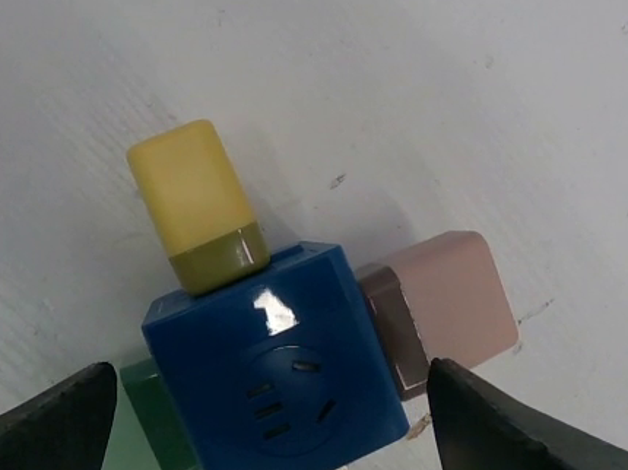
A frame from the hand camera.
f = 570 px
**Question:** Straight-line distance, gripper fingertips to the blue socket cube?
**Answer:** 0.3 centimeters

